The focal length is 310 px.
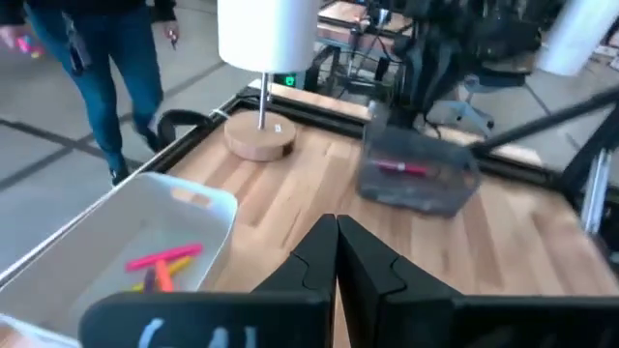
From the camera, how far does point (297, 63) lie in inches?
19.24

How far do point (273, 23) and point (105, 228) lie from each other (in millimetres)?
336

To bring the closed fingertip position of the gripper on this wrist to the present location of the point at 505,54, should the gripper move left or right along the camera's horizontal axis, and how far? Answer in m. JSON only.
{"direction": "right", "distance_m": 0.217}

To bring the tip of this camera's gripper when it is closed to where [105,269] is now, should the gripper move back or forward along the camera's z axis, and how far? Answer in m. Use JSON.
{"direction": "forward", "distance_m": 0.234}

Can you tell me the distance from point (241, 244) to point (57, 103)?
2.65 metres

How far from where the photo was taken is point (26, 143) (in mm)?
1897

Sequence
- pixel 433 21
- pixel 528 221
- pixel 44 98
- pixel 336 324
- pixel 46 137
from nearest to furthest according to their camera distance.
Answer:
pixel 336 324
pixel 433 21
pixel 528 221
pixel 46 137
pixel 44 98

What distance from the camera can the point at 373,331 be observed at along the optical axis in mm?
66

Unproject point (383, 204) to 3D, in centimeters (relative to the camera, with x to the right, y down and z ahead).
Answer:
(12.2, 4.7, 53.5)

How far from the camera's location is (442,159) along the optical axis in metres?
0.61

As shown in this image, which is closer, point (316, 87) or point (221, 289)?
point (221, 289)

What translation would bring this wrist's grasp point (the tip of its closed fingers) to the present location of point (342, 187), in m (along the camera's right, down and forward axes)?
(0.045, -0.002, 0.449)

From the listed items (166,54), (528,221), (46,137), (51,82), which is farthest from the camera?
(166,54)

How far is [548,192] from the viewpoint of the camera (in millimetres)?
645

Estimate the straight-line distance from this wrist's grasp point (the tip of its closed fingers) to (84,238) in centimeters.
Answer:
30.9

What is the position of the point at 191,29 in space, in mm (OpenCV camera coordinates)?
(-1552, -1914, 4031)

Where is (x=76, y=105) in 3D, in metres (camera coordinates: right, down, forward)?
(-1.750, -0.532, 2.310)

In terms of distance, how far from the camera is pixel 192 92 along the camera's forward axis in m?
2.61

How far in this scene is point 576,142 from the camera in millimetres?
612

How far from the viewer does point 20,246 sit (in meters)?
1.35

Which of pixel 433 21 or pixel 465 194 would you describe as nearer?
pixel 433 21

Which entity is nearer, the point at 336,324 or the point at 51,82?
the point at 336,324

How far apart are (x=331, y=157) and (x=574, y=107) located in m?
0.45

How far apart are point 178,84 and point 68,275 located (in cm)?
270.5

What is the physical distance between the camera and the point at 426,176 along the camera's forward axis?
0.61 metres

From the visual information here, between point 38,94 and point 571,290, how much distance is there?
10.520 feet

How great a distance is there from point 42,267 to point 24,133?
234.5cm
